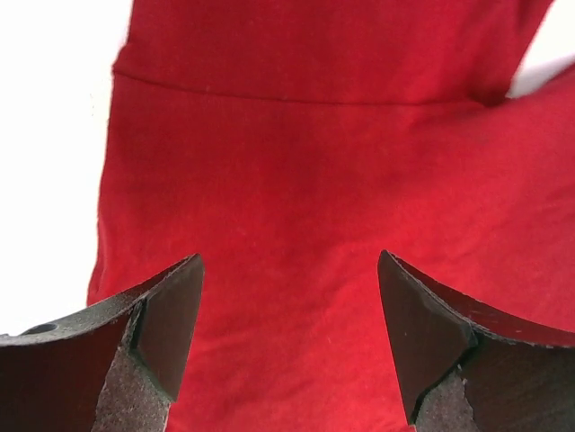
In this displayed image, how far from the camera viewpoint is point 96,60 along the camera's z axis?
145 mm

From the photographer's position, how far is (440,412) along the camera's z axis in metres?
0.09

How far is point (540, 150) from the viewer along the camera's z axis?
240 mm

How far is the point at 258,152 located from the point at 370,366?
20.3cm

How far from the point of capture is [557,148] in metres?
0.24

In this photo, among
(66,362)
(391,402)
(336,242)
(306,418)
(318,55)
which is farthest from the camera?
(391,402)

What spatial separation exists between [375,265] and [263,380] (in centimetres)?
11.7

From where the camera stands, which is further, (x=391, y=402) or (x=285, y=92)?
(x=391, y=402)

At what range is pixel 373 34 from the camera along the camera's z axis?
0.17 m

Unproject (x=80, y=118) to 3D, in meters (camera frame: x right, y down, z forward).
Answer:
(-0.093, -0.043, 0.153)

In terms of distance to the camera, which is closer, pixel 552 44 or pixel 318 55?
pixel 318 55

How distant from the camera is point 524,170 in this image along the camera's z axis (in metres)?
0.24

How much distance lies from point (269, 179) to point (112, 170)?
7.7cm

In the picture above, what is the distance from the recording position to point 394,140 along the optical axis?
0.666ft

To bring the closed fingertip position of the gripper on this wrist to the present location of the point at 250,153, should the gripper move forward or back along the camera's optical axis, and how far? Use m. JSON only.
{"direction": "forward", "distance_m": 0.033}

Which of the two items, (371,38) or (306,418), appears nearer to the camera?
(371,38)

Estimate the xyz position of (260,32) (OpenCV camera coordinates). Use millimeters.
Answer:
(-14, -84, 159)

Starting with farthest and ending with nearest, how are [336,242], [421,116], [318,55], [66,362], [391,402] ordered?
[391,402] → [336,242] → [421,116] → [318,55] → [66,362]

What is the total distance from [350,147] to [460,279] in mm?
154

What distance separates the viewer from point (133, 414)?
0.275ft

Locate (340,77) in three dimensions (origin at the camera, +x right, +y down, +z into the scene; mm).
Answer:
(25, -71, 179)

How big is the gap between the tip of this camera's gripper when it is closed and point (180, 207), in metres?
0.07

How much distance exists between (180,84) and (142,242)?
0.272ft

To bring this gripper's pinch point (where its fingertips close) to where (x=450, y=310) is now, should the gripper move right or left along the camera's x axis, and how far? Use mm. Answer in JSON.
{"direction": "right", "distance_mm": 40}

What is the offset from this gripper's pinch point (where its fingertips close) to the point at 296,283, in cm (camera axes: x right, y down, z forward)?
(0.4, 2.4, 7.7)

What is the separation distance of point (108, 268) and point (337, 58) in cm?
16.0

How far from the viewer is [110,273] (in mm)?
186
